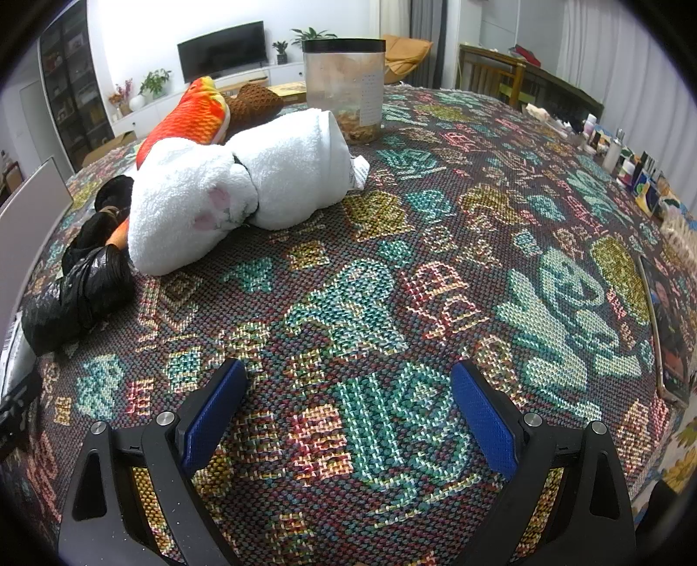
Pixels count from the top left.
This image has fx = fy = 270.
Operator: If I'm looking through this camera, how far away is the spot at (341, 365), in mm?
Robot: Around 116 millimetres.
Operator: If I'm looking through this camera, how far away is the spot at (151, 396), in mm?
Robot: Around 103 millimetres.
Operator: If I'm looking through this camera, how far away is the spot at (495, 352), in mm?
Robot: Around 116 millimetres.
Operator: If I'm looking through this camera, how far away is the spot at (435, 93), in mm?
Robot: Around 457 millimetres.
